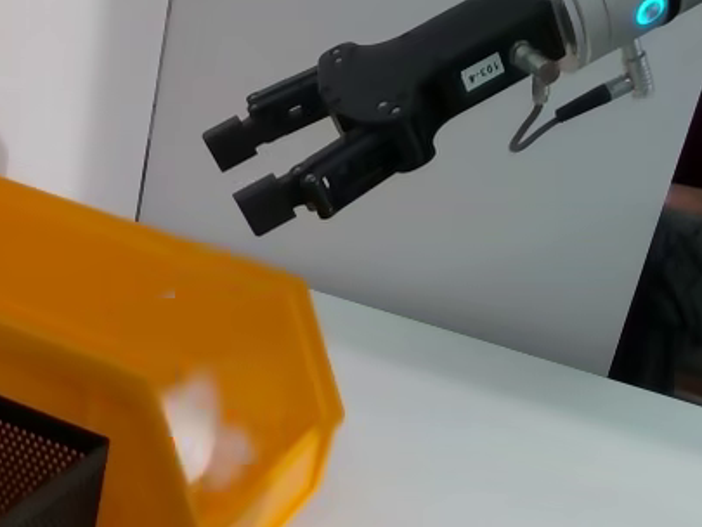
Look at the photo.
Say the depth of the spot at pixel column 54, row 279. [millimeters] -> 524 millimeters
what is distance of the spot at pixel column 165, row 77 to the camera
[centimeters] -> 83.3 centimeters
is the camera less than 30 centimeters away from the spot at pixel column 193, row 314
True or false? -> false
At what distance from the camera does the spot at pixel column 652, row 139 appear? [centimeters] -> 76.8 centimeters
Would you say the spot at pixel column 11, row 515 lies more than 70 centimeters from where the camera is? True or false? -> false
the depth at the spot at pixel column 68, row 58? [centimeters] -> 71.0 centimeters
